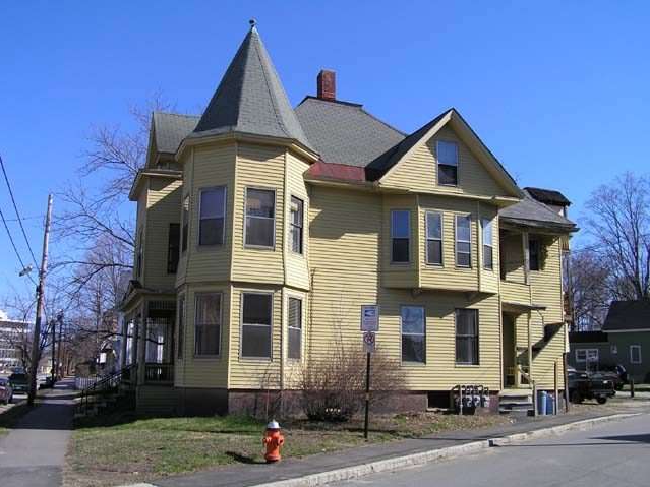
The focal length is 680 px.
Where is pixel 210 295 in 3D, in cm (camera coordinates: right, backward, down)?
(-306, -1809, 138)

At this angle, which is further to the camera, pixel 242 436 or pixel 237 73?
pixel 237 73

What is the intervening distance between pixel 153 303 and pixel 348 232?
6.96 metres

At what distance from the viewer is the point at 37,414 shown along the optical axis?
79.6 feet

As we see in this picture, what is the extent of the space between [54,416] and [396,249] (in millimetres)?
12970

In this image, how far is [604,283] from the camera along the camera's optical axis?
69.7 meters

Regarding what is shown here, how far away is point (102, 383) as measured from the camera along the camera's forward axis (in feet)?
84.9

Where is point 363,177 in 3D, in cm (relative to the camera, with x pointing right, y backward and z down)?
(120, -2108, -205)

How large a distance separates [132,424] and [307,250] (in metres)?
6.78

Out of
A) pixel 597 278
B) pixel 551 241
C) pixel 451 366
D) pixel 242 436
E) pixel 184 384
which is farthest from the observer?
pixel 597 278

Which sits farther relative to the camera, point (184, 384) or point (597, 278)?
point (597, 278)

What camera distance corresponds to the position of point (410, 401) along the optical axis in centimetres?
2050

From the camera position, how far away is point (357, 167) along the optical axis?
2139 cm

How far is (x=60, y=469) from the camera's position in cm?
1115

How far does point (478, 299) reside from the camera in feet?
72.4

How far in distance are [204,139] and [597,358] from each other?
47.7 metres

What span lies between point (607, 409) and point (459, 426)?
34.4ft

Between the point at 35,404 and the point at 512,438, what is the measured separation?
76.3ft

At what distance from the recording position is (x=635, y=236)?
6368 cm

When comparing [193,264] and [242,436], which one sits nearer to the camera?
[242,436]

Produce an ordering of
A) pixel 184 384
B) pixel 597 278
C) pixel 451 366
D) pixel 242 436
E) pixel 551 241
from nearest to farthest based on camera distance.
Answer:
pixel 242 436 < pixel 184 384 < pixel 451 366 < pixel 551 241 < pixel 597 278

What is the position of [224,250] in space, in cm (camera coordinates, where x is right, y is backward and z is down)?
(-267, -1804, 19)

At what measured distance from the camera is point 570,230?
81.9ft
